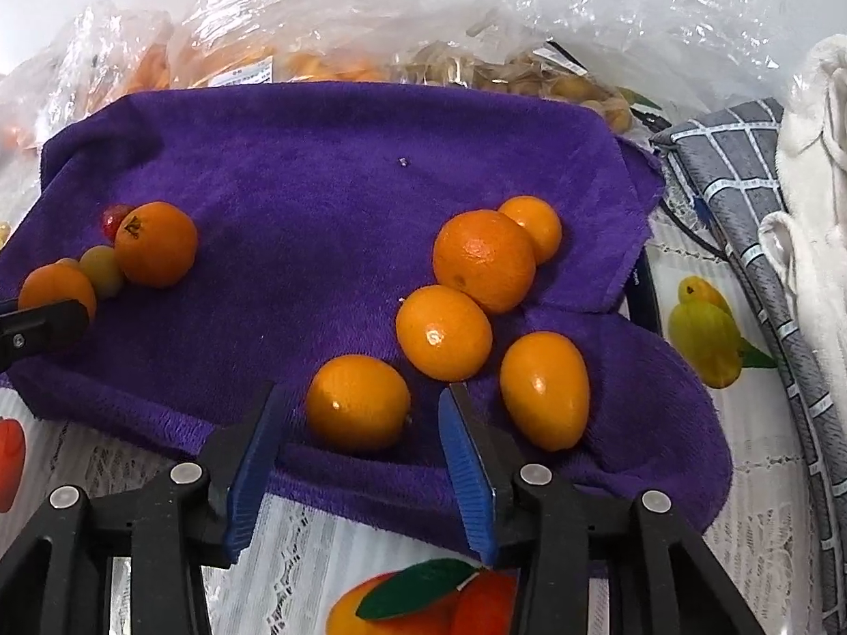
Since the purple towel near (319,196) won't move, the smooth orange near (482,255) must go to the left in the image to meet it.
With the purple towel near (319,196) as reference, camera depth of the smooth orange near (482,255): closer.
